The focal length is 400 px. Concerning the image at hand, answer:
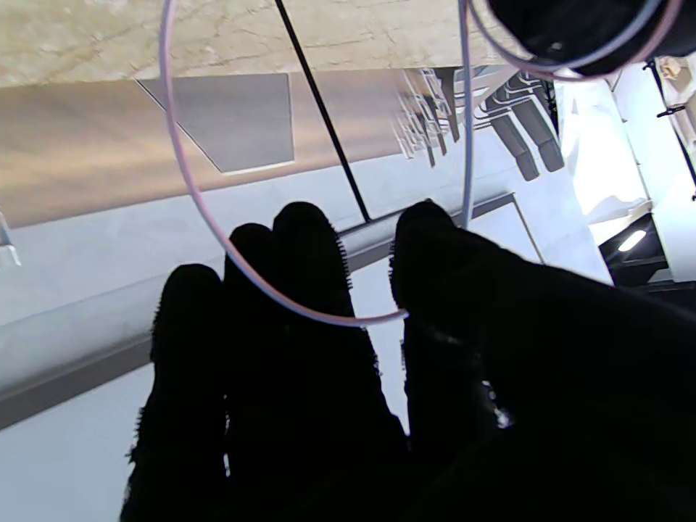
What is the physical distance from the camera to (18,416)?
0.364 m

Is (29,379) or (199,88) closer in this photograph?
(29,379)

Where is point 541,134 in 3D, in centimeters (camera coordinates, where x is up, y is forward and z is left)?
(36.9, 114.3, -56.6)

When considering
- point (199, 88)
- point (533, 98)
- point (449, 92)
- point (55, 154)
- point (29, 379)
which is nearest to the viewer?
point (29, 379)

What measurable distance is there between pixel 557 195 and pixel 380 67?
76.5 cm

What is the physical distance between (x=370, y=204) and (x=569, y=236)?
75.4cm

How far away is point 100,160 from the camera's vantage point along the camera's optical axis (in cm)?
43.6

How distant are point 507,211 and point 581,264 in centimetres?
31.9

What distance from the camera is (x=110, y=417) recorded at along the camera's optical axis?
1.322 ft

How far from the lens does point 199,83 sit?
0.490 metres

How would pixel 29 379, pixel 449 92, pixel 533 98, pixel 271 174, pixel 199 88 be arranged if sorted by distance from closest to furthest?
pixel 29 379 < pixel 199 88 < pixel 271 174 < pixel 449 92 < pixel 533 98

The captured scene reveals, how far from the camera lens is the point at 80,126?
0.430 metres

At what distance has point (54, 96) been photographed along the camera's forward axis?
0.412 metres

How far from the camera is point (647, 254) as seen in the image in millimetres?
4328

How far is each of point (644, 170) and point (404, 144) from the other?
4.370m

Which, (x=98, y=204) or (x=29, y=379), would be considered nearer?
(x=29, y=379)

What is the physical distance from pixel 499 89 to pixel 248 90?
79.8cm

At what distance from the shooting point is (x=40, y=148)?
1.337 feet

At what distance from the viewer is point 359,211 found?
66.6 cm

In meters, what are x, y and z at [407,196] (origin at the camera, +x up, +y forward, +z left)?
(0.122, 0.755, -0.115)

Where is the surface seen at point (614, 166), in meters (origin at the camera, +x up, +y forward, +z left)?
(0.938, 3.870, -2.643)

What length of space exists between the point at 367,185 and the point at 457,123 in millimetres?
411
